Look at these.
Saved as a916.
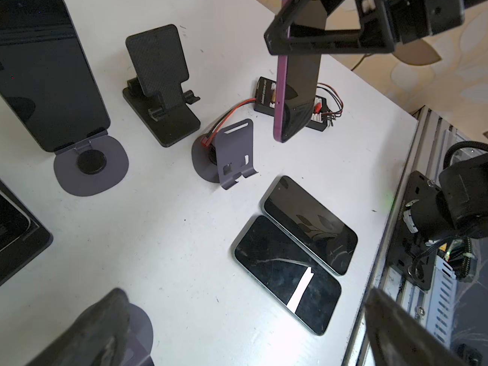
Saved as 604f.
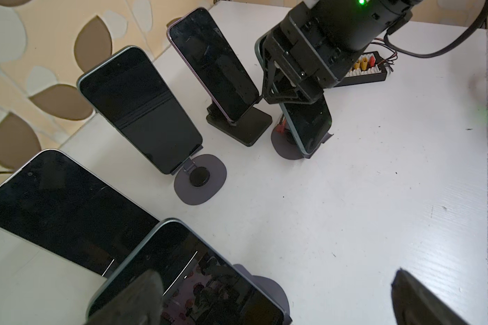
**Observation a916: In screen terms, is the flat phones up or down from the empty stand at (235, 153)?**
down

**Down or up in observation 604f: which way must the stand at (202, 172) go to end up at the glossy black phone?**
up

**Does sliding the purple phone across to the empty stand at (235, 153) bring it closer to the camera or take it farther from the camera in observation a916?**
farther

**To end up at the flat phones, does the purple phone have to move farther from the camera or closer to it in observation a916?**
farther

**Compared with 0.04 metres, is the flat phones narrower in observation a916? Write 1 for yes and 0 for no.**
0

